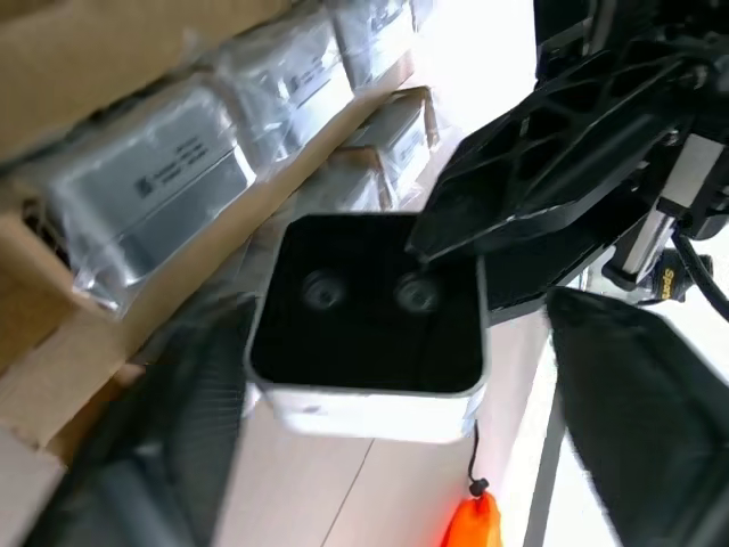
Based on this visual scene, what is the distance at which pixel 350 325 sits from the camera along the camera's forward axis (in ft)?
0.288

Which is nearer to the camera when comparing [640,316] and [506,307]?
[640,316]

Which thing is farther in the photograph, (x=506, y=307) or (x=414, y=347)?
(x=506, y=307)

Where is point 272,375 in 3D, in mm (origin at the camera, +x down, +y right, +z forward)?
(19, -16, 82)

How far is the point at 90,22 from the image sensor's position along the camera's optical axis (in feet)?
0.282

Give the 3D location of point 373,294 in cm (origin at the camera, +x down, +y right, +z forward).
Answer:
(0.5, 0.3, 9.1)

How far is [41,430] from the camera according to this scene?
8.5 centimetres

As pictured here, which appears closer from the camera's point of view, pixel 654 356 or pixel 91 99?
pixel 654 356

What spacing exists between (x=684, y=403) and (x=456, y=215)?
49 mm

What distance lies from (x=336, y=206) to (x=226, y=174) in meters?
0.048

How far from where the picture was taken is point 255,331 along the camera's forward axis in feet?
0.287

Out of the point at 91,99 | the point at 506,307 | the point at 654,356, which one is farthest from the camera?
the point at 506,307

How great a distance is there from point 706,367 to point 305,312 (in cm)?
6.6

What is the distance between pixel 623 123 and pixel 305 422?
0.085 m

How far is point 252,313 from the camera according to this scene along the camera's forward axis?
0.097 meters

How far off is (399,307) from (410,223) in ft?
0.060

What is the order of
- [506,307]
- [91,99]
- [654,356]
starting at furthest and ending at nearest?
[506,307] → [91,99] → [654,356]

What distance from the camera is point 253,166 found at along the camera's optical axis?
0.373 feet

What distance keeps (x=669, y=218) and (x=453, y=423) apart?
81 mm

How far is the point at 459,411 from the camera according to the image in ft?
0.275

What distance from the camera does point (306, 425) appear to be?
90 mm

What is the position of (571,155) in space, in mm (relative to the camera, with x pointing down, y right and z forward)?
(-21, 39, 83)

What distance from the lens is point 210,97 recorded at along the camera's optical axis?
9.9 cm
